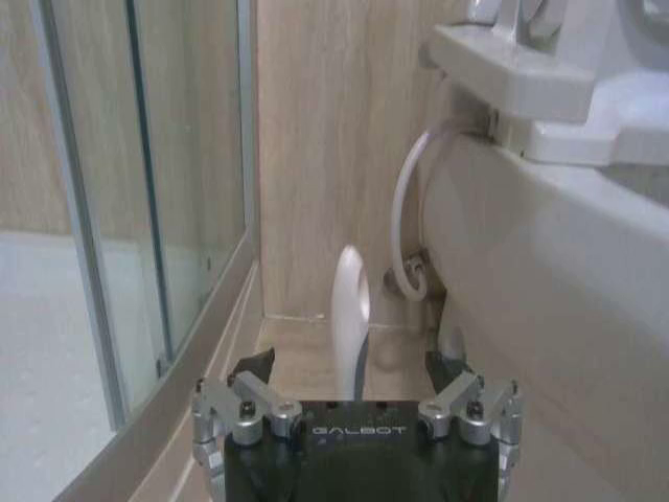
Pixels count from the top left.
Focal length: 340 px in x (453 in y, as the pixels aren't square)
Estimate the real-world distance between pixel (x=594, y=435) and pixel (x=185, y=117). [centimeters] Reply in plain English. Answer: The distance is about 61.3 centimetres.
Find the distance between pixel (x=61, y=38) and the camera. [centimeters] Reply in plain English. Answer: I'd say 27.7 centimetres.
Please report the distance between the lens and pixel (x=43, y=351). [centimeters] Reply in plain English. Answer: Close to 56.7 centimetres.
